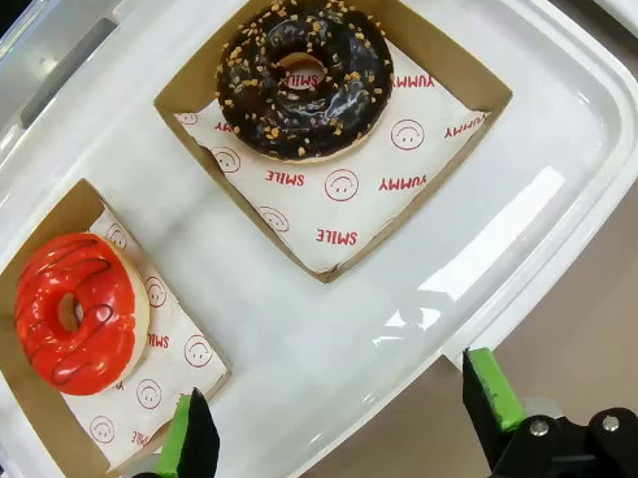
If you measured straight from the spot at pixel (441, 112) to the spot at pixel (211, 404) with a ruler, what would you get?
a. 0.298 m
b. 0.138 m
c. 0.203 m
c
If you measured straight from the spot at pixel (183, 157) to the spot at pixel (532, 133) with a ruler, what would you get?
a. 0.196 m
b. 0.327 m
a
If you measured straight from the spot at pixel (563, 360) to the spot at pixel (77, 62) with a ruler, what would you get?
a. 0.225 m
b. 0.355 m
b
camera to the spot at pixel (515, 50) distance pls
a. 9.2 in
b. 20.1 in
a
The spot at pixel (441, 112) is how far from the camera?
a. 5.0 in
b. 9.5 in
b
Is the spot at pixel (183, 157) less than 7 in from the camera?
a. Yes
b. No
b
